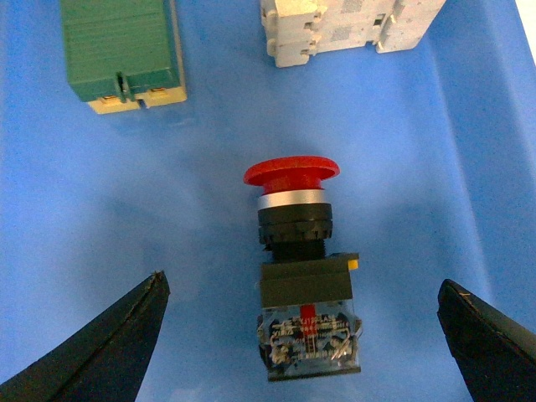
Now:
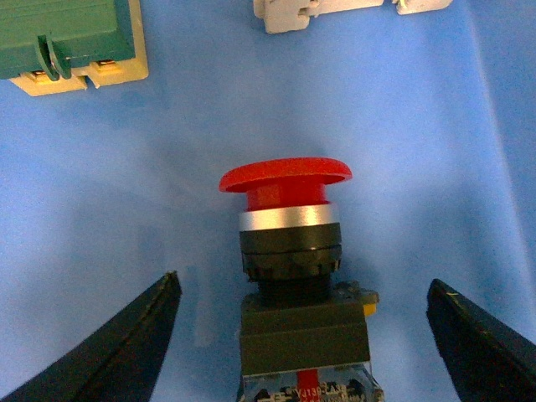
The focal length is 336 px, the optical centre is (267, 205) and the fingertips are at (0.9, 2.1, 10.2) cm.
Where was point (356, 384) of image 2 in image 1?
[342, 316]
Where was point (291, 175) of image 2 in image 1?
[296, 167]
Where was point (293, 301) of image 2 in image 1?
[296, 258]
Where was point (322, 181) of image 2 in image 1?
[318, 173]
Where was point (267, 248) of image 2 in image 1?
[278, 219]
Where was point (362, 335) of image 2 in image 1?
[346, 281]
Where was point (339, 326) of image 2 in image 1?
[330, 274]
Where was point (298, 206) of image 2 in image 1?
[301, 189]
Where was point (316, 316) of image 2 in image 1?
[314, 267]
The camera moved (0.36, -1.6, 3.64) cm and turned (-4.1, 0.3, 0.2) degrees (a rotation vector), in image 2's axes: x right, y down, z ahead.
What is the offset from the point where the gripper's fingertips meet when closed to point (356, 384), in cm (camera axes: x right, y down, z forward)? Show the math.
In image 1: (342, 316)
Lens distortion: small
With the camera's turn undone = (342, 316) rotated by (4.1, -0.3, -0.2) degrees = (339, 290)
Disparity in y = 290 - 384 = -94 px
Pixels from centre = 290 - 205 = 85 px
Depth = (focal length × move down - pixels from centre × move ahead) / disparity = (336 × (-1.6) - 85 × 3.64) / (-94) = (-537.6 - 309.4) / (-94) = -847 / (-94) = 9.0 cm
Right of the camera = (x - centre x) × depth / focal length = (356 - 267) × 9.0 / 336 = 2.4 cm
Down from the camera = (y - centre y) × depth / focal length = (384 - 205) × 9.0 / 336 = 4.8 cm
Offset = (right, down, depth) - fingertips = (2.4, 4.8, 9.0) - (0.9, 2.1, 10.2) = (1.5, 2.7, -1.2) cm
Would the fingertips close on that exact spot? maybe
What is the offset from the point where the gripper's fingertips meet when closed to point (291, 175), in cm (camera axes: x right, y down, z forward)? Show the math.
In image 1: (296, 167)
Lens distortion: small
With the camera's turn undone = (296, 167) rotated by (4.1, -0.3, -0.2) degrees = (294, 142)
Disparity in y = 142 - 175 = -33 px
Pixels from centre = 142 - 205 = -63 px
Depth = (focal length × move down - pixels from centre × move ahead) / disparity = (336 × (-1.6) - (-63) × 3.64) / (-33) = (-537.6 - (-229.32)) / (-33) = -308.28 / (-33) = 9.3 cm
Right of the camera = (x - centre x) × depth / focal length = (291 - 267) × 9.3 / 336 = 0.7 cm
Down from the camera = (y - centre y) × depth / focal length = (175 - 205) × 9.3 / 336 = -0.8 cm
Offset = (right, down, depth) - fingertips = (0.7, -0.8, 9.3) - (0.9, 2.1, 10.2) = (-0.2, -2.9, -0.9) cm
Would the fingertips close on that exact spot? no
